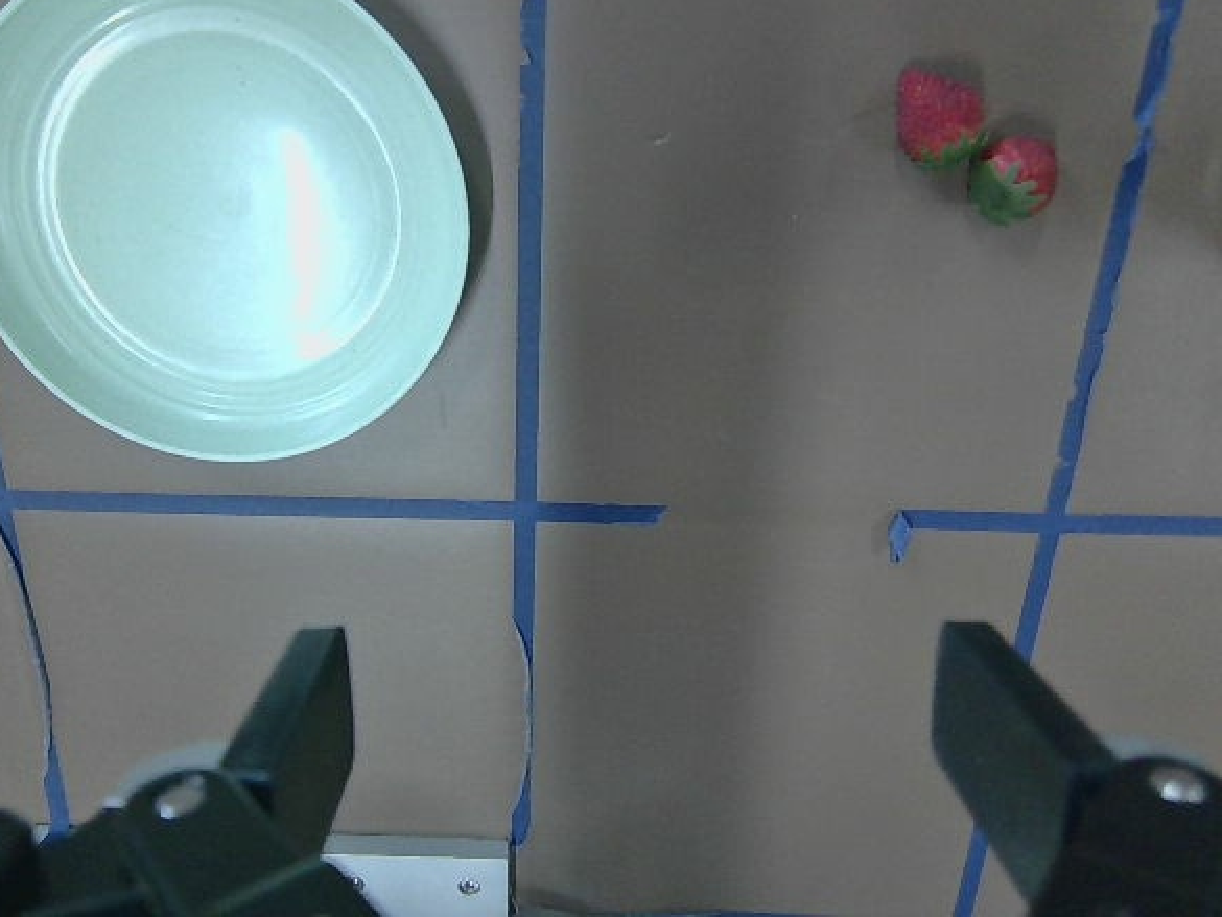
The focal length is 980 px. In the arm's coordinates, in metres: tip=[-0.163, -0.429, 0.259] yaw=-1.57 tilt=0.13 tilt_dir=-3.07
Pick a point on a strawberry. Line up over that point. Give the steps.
Strawberry: at (941, 111)
Spot straight below the gripper: (604, 297)
Gap right in the image ≈ 0.123 m
Gap up in the image ≈ 0.072 m
Image right, in the arm's axes = (cos(yaw), sin(yaw)) = (cos(-1.57), sin(-1.57)) = (0.001, -1.000)
Image up, in the arm's axes = (-sin(yaw), cos(yaw)) = (1.000, 0.001)
Move = gap right * image right + gap up * image up = 0.123 * (0.001, -1.000) + 0.072 * (1.000, 0.001) = (0.072, -0.123) m
Goal = tip + move = (-0.163, -0.429) + (0.072, -0.123) = (-0.091, -0.552) m
Distance to move = sqrt(0.072^2 + (-0.123)^2) = 0.143 m
Lined up before the move (within 0.02 m)? 0.143 >= 0.02, so no
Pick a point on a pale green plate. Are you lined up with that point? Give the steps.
Pale green plate: at (207, 195)
Spot straight below the gripper: (604, 297)
Gap right in the image ≈ -0.157 m
Gap up in the image ≈ 0.045 m
Image right, in the arm's axes = (cos(yaw), sin(yaw)) = (cos(-1.57), sin(-1.57)) = (0.001, -1.000)
Image up, in the arm's axes = (-sin(yaw), cos(yaw)) = (1.000, 0.001)
Move = gap right * image right + gap up * image up = -0.157 * (0.001, -1.000) + 0.045 * (1.000, 0.001) = (0.045, 0.157) m
Goal = tip + move = (-0.163, -0.429) + (0.045, 0.157) = (-0.118, -0.272) m
Distance to move = sqrt(0.045^2 + 0.157^2) = 0.163 m
Lined up (within 0.02 m)? 0.163 >= 0.02, so no
